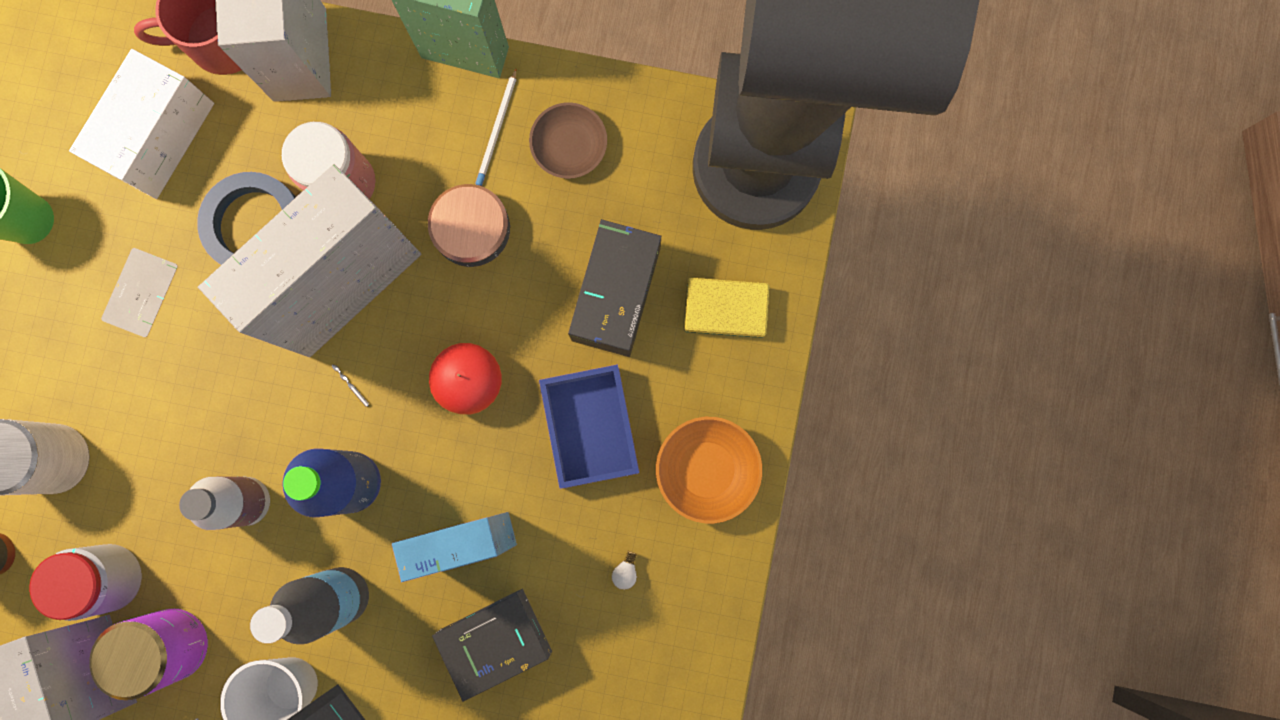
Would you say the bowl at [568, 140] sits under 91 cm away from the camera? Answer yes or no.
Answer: no
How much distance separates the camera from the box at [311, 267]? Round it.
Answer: It's roughly 100 cm from the lens.
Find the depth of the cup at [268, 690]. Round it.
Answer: That's 116 cm.
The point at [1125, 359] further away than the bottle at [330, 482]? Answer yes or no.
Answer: yes
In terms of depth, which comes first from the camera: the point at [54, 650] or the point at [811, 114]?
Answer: It's the point at [811, 114].
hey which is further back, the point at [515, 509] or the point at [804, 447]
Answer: That would be the point at [804, 447].
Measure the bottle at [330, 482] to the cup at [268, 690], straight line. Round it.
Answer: My estimate is 28 cm.
